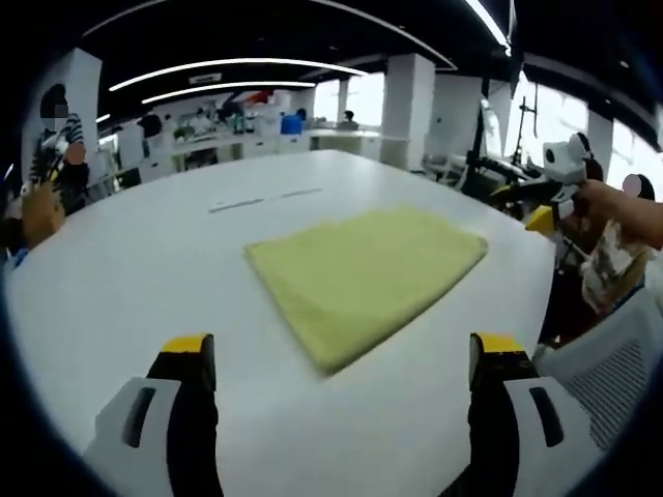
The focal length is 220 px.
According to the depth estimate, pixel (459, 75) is 309 cm from the camera.
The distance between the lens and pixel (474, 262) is 32 cm.
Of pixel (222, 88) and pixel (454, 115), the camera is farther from pixel (222, 88).
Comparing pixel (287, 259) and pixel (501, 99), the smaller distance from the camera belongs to pixel (287, 259).
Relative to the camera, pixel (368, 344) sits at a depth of 20 cm.
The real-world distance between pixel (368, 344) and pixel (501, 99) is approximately 490 cm.
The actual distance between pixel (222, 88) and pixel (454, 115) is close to 603 cm.
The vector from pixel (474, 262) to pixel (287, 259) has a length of 30 cm.
